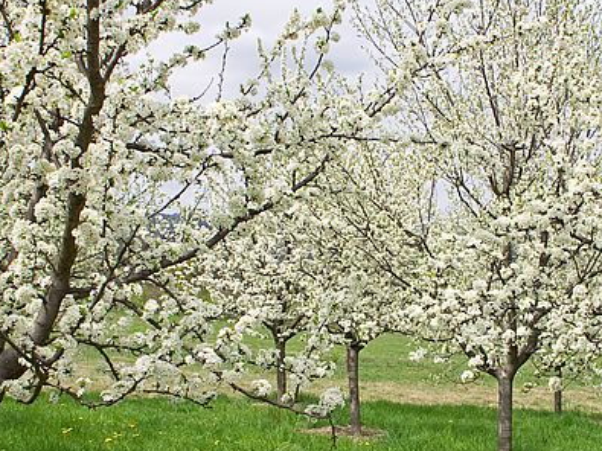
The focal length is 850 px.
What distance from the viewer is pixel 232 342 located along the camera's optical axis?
465 centimetres

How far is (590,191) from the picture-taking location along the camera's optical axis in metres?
6.80

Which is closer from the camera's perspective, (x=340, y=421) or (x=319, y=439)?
(x=319, y=439)

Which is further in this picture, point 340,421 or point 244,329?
point 340,421

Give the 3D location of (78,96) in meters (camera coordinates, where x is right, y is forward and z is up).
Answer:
(-1.08, 4.45, 0.62)

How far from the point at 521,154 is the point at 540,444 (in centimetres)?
517

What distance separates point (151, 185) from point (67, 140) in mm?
838

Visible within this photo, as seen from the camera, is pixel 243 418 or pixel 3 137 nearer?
pixel 3 137

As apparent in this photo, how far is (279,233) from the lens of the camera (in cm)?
1527

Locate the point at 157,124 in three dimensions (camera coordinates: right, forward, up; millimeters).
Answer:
(-755, 4776, 530)

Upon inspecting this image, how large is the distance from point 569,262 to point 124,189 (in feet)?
25.3

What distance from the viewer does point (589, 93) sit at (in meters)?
7.82

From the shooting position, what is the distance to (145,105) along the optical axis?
4623 mm

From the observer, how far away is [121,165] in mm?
4462

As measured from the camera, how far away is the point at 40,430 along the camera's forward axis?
12016 mm

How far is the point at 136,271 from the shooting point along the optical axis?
200 inches

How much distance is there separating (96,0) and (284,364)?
83.0 inches

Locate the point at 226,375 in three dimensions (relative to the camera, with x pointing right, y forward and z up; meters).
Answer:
(-0.40, 4.57, -0.81)

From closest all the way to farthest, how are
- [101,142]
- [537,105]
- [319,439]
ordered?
[101,142] → [537,105] → [319,439]

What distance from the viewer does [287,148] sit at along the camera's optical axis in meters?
5.02

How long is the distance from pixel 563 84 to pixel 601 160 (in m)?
1.74

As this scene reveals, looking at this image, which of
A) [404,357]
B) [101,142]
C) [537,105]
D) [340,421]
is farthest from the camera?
[404,357]

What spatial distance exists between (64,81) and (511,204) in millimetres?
6589
